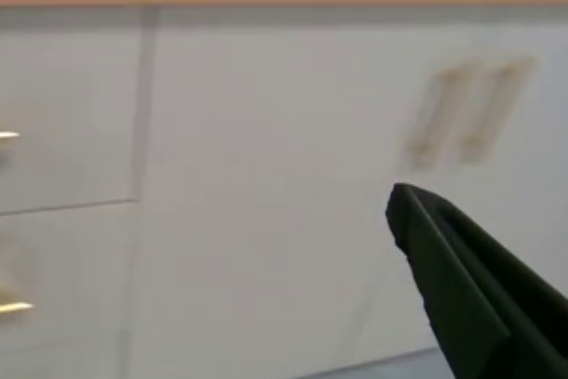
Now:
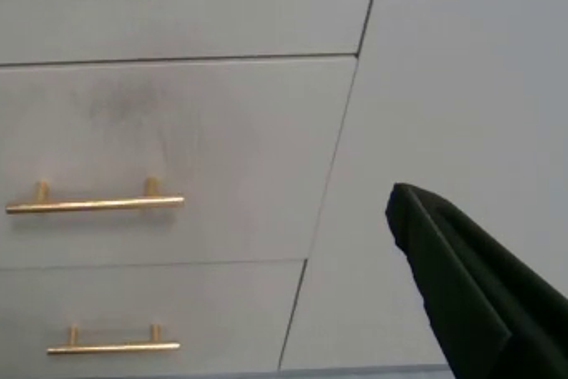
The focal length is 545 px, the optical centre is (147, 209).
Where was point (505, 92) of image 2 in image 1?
[231, 211]
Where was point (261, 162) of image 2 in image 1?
[82, 270]
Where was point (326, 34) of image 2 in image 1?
[112, 190]
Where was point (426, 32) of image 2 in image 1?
[174, 184]
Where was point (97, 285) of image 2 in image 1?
out of view
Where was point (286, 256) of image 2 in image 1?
[110, 331]
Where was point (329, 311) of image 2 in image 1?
[150, 365]
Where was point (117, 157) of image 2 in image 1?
out of view
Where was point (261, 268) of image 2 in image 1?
[93, 342]
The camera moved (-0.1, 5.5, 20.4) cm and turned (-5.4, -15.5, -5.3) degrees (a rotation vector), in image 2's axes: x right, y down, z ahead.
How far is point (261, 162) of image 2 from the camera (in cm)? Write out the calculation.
In image 1: (82, 270)
Lens distortion: small
Corrected for the turn = (82, 270) rotated by (5.4, 15.5, 5.3) degrees = (227, 219)
Shift in y = 219 − 162 = 57 px
Pixels from centre = 219 − 209 = 10 px
Depth = (focal length × move down − pixels from centre × move ahead) / shift = (545 × 5.5 − 10 × 20.4) / 57 = (2997.5 − 204) / 57 = 2793.5 / 57 = 49.0 cm
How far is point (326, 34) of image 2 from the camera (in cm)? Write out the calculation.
In image 1: (112, 190)
Lens distortion: small
Corrected for the turn = (112, 190) rotated by (5.4, 15.5, 5.3) degrees = (266, 141)
Shift in y = 141 − 34 = 107 px
Pixels from centre = 141 − 209 = -68 px
Depth = (focal length × move down − pixels from centre × move ahead) / shift = (545 × 5.5 − (-68) × 20.4) / 107 = (2997.5 − (-1387.2)) / 107 = 4384.7 / 107 = 41.0 cm
